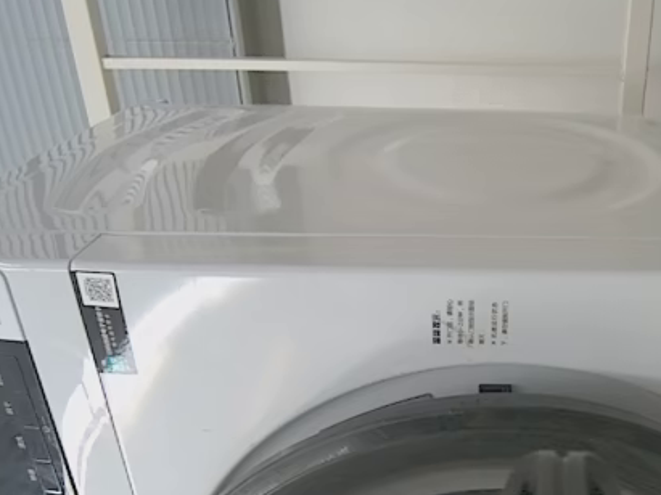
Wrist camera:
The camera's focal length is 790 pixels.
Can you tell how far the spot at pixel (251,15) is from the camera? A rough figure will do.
124 centimeters
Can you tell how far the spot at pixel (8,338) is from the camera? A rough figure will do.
51 centimeters
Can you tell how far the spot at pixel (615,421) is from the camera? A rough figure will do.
40 centimeters
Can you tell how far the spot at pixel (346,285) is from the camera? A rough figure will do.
45 centimeters
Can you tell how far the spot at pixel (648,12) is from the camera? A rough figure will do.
109 centimeters
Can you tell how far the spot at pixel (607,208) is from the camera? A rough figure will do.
51 centimeters
